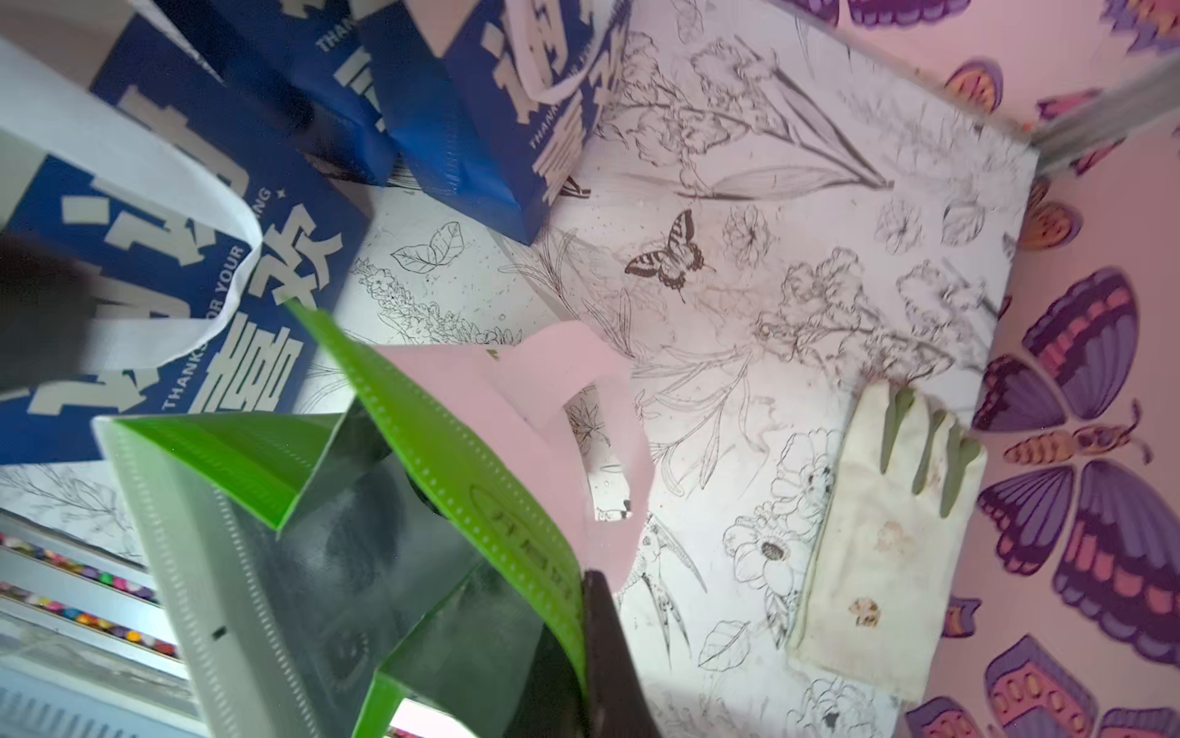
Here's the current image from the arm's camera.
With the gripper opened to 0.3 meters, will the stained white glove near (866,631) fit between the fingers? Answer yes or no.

Yes

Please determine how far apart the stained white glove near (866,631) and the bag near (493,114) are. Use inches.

Roughly 20.4 inches.

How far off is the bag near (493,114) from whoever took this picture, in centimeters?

24.3 centimeters.

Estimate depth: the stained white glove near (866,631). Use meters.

0.394 meters or so.

